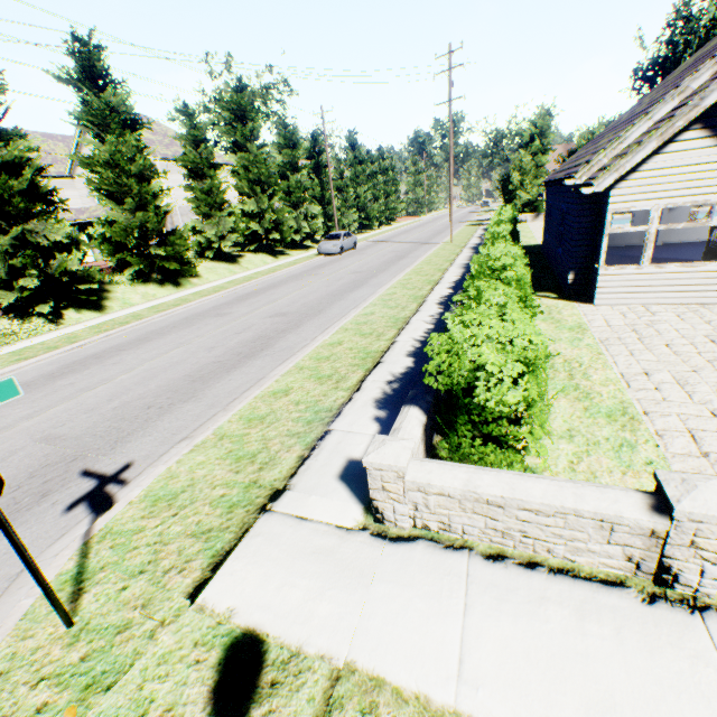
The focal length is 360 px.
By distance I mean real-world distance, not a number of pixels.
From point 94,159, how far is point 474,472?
74.7 ft

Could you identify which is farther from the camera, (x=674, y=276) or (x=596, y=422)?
(x=674, y=276)

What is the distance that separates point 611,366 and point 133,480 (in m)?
8.41

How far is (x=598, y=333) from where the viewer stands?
8367mm

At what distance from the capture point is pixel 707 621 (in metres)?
2.75

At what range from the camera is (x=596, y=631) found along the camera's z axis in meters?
2.77

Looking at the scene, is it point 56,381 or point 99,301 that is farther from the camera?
point 99,301

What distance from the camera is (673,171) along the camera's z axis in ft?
28.0

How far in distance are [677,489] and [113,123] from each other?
22.9 meters

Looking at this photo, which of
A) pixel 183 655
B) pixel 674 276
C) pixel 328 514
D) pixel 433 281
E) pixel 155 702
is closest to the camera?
pixel 155 702

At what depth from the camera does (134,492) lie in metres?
4.84

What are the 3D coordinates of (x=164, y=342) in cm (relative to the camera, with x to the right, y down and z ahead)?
(-629, -53, 1159)

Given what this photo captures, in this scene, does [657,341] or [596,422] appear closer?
[596,422]

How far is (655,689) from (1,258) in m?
19.5

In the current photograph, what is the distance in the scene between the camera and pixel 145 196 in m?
18.2

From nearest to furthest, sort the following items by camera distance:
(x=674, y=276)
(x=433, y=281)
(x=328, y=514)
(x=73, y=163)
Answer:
(x=328, y=514) < (x=674, y=276) < (x=433, y=281) < (x=73, y=163)

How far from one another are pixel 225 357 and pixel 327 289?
7.89 meters

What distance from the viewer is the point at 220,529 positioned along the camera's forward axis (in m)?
4.09

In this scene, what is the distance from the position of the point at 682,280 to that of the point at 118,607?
13.0 metres

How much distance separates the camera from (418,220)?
64.9 metres

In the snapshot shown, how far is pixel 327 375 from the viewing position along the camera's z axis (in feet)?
24.9

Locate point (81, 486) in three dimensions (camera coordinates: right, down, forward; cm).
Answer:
(-406, 188, 525)

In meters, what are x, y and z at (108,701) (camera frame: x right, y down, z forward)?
(-1.88, 2.58, 2.69)
